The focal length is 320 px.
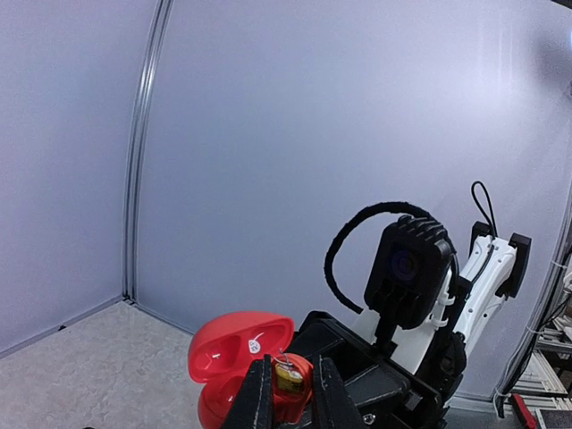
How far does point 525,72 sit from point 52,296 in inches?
44.80

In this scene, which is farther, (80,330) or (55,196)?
(80,330)

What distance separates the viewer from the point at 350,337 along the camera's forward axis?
17.3 cm

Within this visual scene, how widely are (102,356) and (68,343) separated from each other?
0.301ft

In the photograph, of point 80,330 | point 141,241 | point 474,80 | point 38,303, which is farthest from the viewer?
point 141,241

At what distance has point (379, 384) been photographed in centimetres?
13.2

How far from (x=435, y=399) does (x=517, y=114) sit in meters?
0.589

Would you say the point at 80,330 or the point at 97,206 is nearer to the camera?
the point at 80,330

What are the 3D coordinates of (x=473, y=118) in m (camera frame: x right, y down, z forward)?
(0.358, -0.186, 0.516)

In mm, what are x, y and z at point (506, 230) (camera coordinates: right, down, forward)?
(435, 30, 523)

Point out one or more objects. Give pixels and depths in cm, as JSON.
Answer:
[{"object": "open red case", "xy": [234, 349], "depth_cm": 10.9}]

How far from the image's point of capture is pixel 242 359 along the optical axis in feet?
0.359

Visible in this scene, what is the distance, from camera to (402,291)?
0.150 m

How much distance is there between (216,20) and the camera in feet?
2.126

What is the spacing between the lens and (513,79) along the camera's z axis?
0.475 metres

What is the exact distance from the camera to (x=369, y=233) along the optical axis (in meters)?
0.612

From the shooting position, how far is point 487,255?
346mm

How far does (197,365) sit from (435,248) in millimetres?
113
